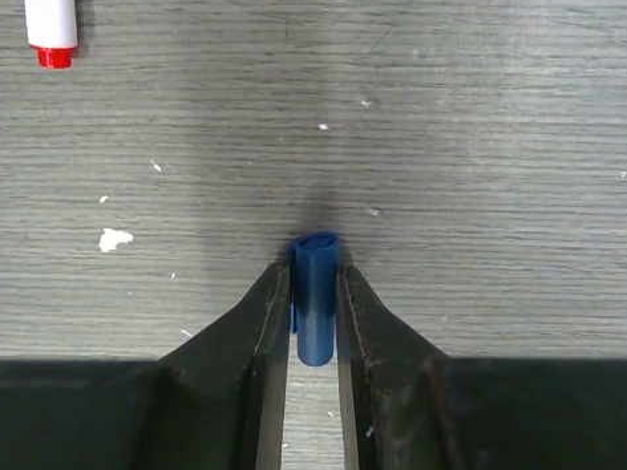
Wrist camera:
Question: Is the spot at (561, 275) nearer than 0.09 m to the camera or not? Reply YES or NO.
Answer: NO

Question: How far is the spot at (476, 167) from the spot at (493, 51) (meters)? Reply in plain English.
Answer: Straight line: 0.029 m.

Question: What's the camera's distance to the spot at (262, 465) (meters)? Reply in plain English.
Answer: 0.076 m.

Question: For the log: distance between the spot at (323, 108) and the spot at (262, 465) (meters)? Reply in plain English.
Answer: It's about 0.082 m.

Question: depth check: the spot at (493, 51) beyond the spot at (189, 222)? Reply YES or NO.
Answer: NO

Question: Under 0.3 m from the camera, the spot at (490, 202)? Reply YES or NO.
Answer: YES

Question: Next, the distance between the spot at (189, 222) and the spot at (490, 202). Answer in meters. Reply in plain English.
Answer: About 0.082 m apart.

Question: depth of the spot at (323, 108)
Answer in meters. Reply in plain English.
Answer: Maybe 0.127 m.

